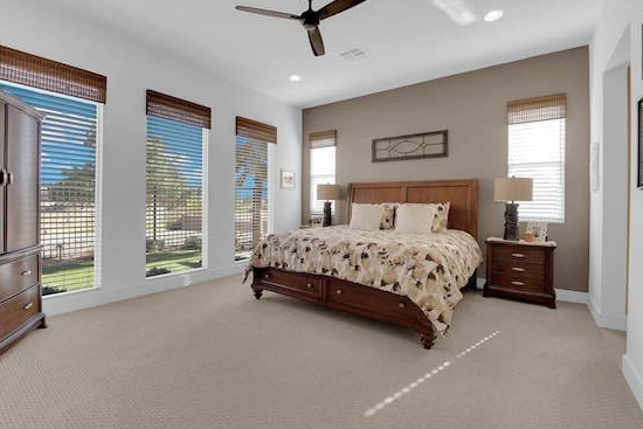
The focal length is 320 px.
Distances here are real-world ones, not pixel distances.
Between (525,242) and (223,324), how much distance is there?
3.31 m

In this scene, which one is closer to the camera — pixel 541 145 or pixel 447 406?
pixel 447 406

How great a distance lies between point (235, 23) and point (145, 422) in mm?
3374

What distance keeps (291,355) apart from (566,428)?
1.59 meters

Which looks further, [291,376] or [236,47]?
[236,47]

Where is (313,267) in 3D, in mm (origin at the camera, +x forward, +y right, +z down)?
(3226, -85, 521)

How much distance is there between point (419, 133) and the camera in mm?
4838

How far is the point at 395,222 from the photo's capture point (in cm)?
442

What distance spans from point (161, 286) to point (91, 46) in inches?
110

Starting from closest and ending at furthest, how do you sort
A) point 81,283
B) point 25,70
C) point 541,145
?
1. point 25,70
2. point 81,283
3. point 541,145

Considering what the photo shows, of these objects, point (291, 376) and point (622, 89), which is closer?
point (291, 376)

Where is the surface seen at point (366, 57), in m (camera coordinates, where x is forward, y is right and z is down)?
(3.99, 0.55, -1.95)

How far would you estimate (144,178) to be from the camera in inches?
146

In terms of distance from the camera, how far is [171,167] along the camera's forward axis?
13.3 feet

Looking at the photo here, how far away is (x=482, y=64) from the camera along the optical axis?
13.9ft

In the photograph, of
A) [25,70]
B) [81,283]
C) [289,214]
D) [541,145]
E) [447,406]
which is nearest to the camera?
[447,406]

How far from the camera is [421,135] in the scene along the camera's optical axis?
482 cm

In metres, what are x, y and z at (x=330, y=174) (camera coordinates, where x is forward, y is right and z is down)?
(5.83, 0.14, -0.73)

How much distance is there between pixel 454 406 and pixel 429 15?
325cm

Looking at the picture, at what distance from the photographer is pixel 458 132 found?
4.54 m

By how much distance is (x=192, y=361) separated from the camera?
2.23 metres

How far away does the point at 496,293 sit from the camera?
387 cm

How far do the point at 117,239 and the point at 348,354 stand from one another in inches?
110
